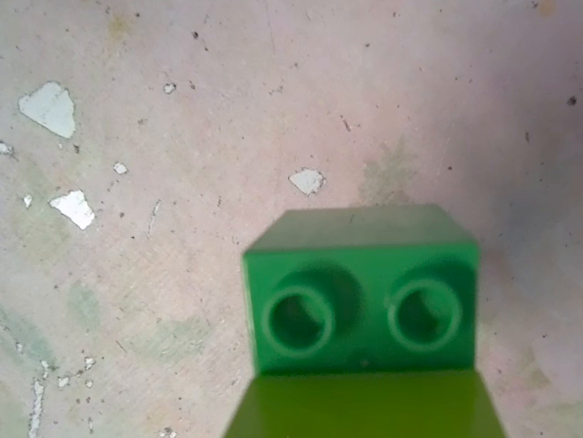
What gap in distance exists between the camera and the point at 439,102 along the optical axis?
0.19 meters

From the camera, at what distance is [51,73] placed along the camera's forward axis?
0.678 ft

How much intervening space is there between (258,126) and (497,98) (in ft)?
0.31

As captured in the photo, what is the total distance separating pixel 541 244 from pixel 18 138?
0.704 ft

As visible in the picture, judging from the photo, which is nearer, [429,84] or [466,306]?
[466,306]

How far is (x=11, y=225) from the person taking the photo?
0.716 ft

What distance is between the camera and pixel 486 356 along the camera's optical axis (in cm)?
19.9

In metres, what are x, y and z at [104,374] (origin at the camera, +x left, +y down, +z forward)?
(0.082, 0.066, 0.224)

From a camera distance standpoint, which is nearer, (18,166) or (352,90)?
(352,90)

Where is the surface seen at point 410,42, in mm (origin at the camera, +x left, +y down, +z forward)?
(-47, -61, 186)

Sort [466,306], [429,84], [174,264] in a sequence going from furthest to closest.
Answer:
[174,264]
[429,84]
[466,306]

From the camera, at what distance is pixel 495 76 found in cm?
18.3

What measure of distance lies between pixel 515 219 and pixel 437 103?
5.4cm

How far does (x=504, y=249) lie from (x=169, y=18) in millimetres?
155

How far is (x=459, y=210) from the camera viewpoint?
19.2 centimetres

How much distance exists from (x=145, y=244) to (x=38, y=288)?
51 millimetres

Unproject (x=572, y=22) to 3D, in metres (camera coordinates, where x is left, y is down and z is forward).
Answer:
(-0.106, -0.068, 0.177)

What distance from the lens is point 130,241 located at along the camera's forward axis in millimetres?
212

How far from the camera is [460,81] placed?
185 mm

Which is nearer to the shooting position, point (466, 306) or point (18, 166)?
point (466, 306)

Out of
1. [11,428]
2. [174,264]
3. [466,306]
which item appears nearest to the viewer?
[466,306]

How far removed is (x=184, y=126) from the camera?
20.2 centimetres

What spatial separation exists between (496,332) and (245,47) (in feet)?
0.49
